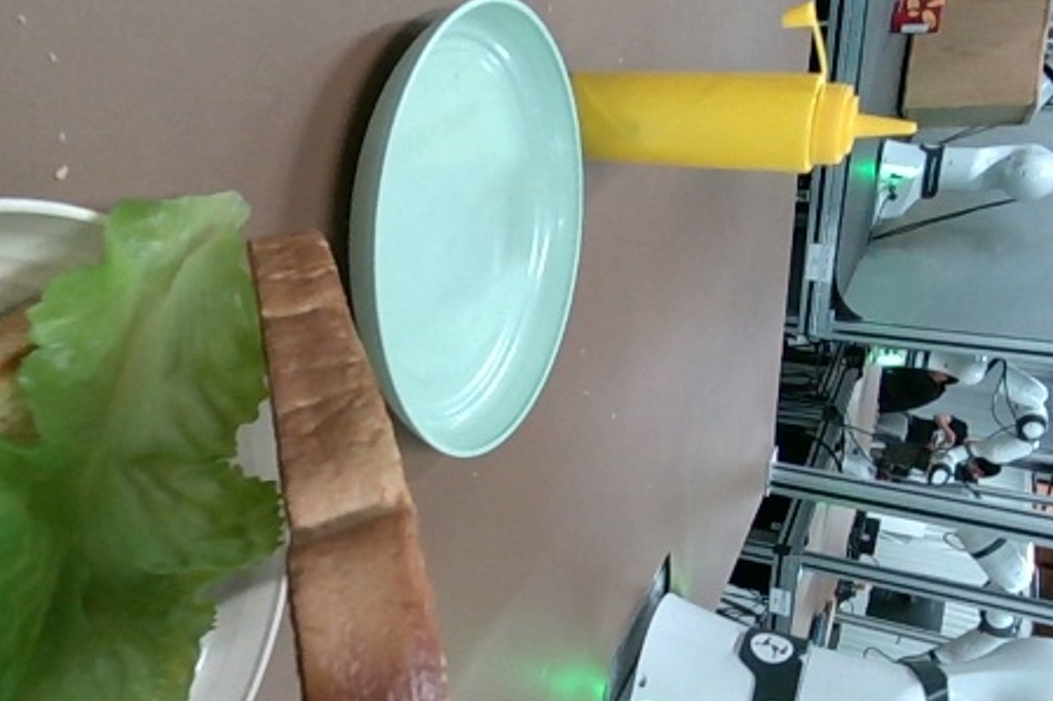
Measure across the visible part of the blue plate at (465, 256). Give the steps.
Physical size: about 19.5 cm
Opposite edges: (465, 5), (465, 456)
Size in the image = 456 - 5 = 451 px
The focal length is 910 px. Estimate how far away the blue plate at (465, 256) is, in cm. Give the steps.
Depth = focal length * physical size / size in the image = 910 * 19.5 / 451 = 39.3 cm
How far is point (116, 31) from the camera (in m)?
0.249
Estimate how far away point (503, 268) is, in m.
0.468
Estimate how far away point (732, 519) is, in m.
1.283
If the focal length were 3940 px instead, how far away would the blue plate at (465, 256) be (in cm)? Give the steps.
Depth = focal length * physical size / size in the image = 3940 * 19.5 / 451 = 170.4 cm
